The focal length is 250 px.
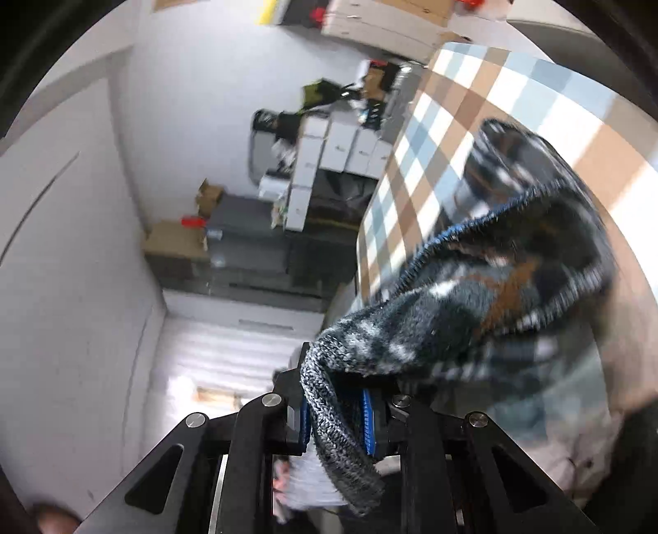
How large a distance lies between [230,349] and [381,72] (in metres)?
3.084

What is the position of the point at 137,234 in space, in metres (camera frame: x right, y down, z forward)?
(-2.031, -0.495, 2.041)

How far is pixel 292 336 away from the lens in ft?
10.391

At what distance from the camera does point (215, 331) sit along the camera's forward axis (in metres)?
2.946

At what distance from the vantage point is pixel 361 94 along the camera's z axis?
109.3 cm

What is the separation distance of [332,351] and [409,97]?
1.199 meters

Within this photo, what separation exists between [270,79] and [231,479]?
1.901 m

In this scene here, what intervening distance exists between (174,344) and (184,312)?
1.421 ft

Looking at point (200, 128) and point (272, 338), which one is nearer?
point (200, 128)

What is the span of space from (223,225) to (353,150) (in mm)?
1110

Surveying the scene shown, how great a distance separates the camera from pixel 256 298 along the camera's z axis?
2594mm

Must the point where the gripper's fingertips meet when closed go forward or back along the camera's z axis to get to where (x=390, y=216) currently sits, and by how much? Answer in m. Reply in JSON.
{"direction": "forward", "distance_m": 0.432}

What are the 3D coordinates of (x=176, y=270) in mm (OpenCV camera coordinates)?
(-1591, -117, 2226)

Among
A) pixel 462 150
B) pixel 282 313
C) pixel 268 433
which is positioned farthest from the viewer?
pixel 282 313

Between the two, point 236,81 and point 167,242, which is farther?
point 167,242

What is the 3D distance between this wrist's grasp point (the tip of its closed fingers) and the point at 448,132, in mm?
398

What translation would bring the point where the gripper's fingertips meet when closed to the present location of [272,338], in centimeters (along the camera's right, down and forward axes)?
(-76.8, 65.8, 295.6)

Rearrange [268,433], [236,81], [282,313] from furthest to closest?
[282,313] > [236,81] > [268,433]

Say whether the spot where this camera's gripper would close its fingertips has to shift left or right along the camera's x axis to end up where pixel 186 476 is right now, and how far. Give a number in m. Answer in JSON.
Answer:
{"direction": "left", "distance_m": 0.039}

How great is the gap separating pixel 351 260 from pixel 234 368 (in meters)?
1.931

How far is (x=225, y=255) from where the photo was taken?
202.2 cm

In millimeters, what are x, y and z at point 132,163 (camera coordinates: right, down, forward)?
(-1851, -1091, 1605)

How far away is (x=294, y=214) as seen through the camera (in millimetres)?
1705

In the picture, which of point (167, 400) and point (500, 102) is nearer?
point (500, 102)

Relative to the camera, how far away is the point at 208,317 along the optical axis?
289.1cm

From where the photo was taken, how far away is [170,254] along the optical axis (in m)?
2.045

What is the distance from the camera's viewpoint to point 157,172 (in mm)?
1736
